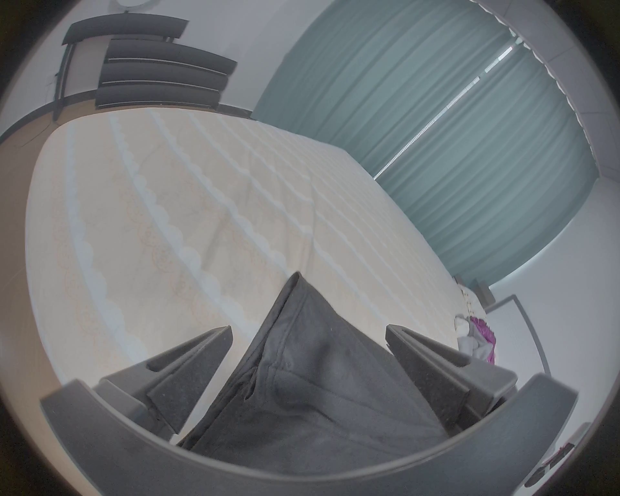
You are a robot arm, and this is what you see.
Tell me how far into the scene the surface at (x=312, y=350) sits, measured from the camera. -> 0.13 m
Depth of the surface at (x=454, y=240) from the viewer? -> 1.30 m
Is distance camera to the surface at (x=327, y=377) smaller than 0.3 m? -> Yep
